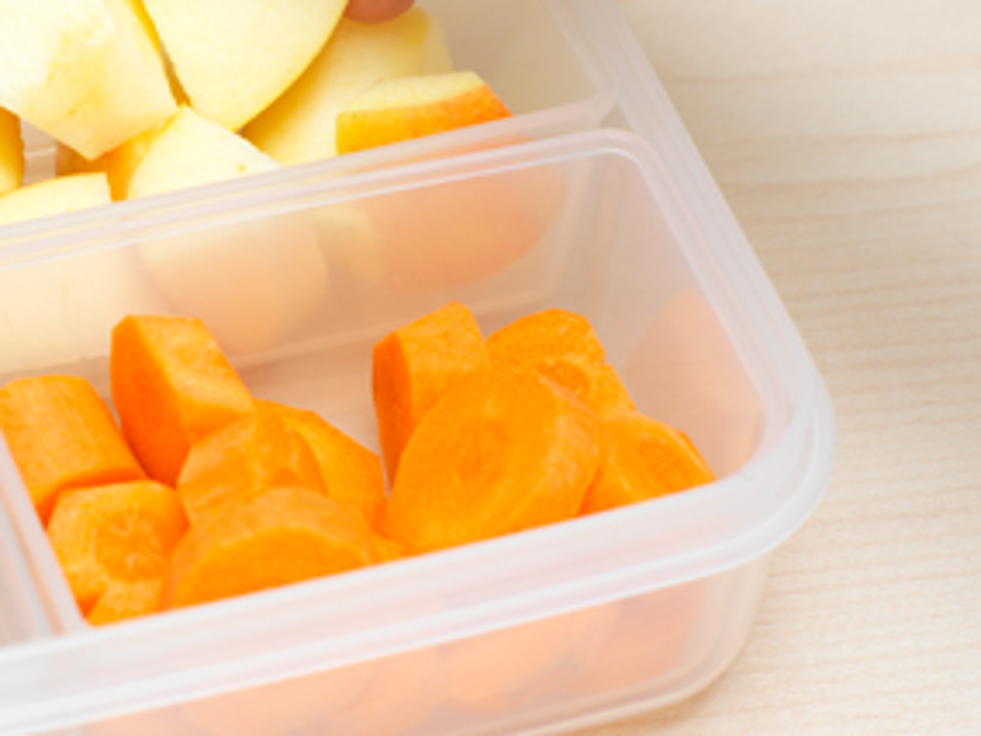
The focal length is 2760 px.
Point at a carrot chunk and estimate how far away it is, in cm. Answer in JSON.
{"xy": [492, 464], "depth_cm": 39.0}
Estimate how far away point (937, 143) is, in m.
0.483
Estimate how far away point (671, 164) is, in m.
0.428
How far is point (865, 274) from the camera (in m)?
0.461
